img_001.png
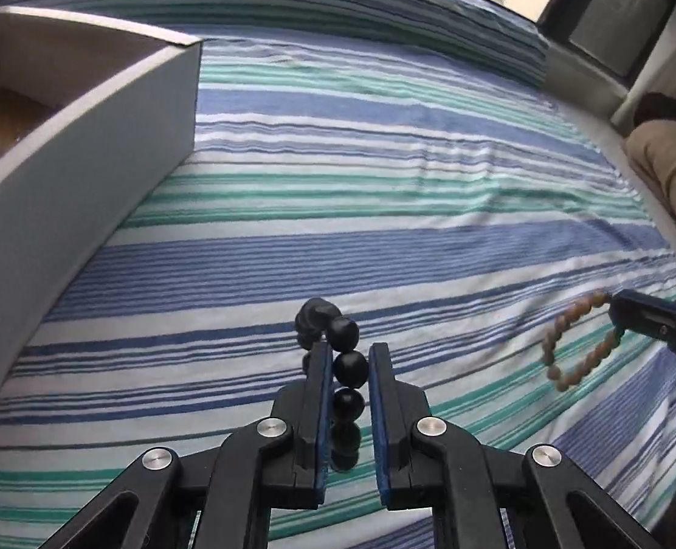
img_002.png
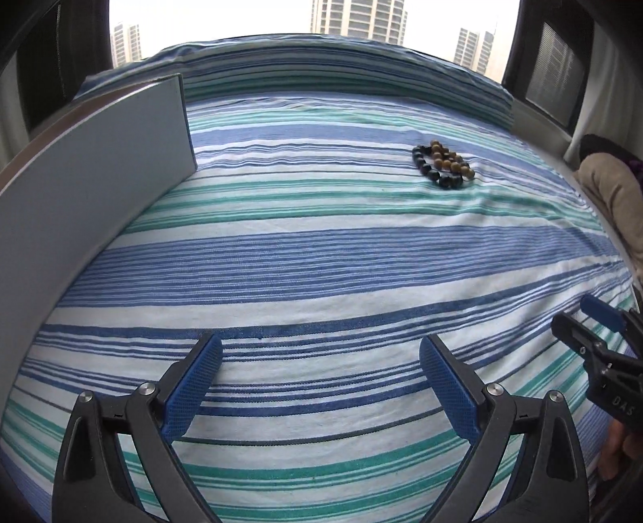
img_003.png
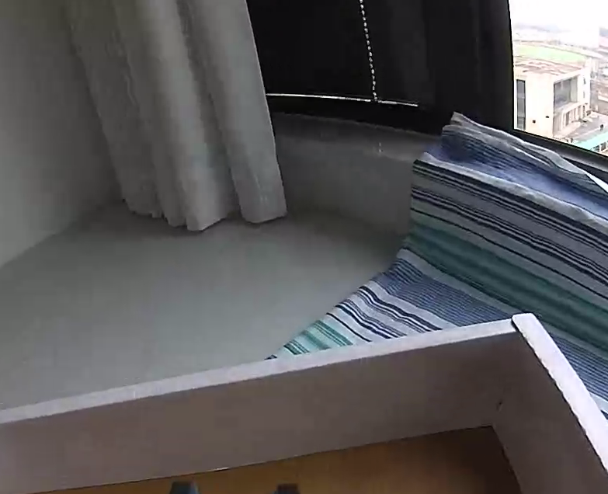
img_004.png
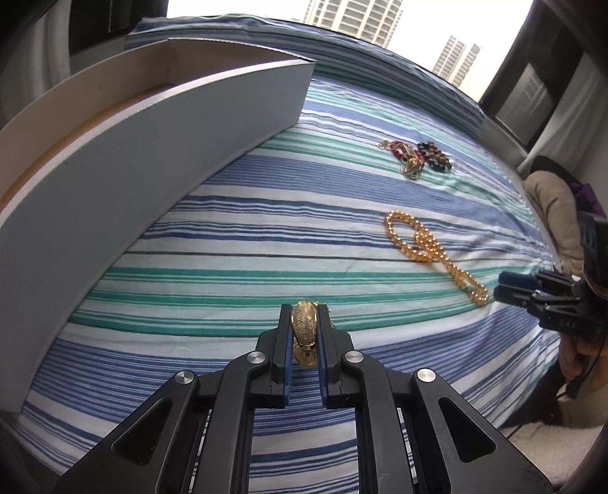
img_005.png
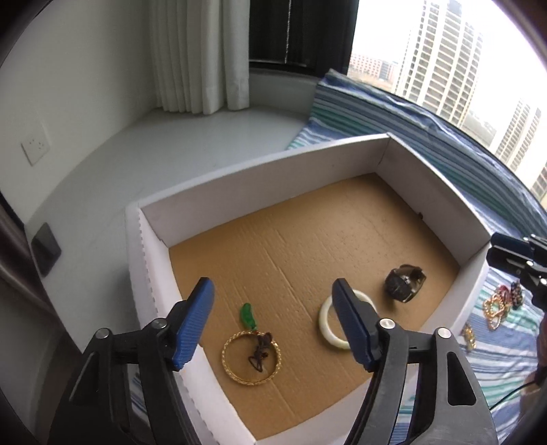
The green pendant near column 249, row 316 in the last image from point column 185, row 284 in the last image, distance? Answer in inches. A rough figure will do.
4
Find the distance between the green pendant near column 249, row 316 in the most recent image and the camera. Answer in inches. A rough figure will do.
9
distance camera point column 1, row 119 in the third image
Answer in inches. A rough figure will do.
27
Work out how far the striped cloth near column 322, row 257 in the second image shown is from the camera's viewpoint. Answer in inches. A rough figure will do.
6
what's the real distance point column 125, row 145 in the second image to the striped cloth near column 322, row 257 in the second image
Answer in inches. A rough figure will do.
6
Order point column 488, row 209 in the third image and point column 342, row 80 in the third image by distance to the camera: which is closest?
point column 488, row 209 in the third image
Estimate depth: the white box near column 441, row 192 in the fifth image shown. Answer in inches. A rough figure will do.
11
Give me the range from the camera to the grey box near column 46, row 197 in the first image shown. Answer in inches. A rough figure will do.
5
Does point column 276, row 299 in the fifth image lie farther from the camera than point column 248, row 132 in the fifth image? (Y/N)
N
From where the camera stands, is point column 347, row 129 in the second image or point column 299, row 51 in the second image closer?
point column 347, row 129 in the second image
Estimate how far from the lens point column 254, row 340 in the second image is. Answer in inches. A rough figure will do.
5
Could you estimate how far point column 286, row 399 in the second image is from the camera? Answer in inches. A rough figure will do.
4
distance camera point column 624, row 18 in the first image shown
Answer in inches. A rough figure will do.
28
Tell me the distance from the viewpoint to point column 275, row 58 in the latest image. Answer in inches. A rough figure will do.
22
